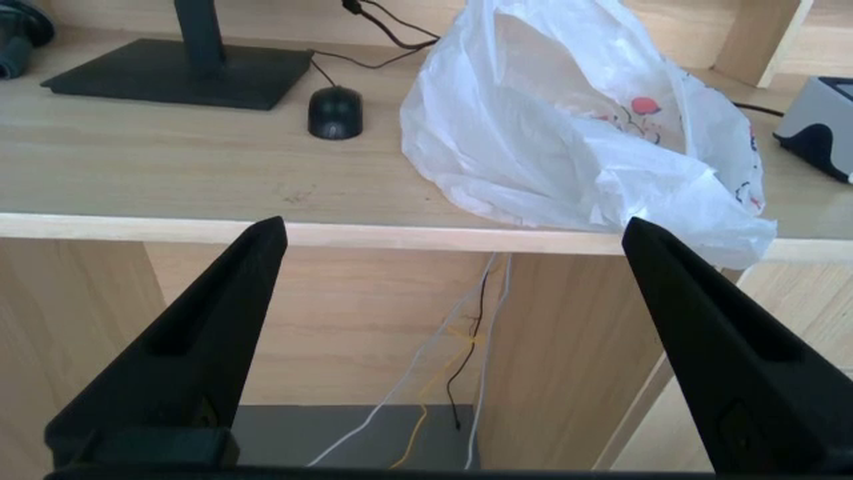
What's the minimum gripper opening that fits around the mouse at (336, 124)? 5.0 cm
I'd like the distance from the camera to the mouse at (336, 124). 40.3 cm
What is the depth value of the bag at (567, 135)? 23.8 cm
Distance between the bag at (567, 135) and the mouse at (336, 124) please 23.6 cm
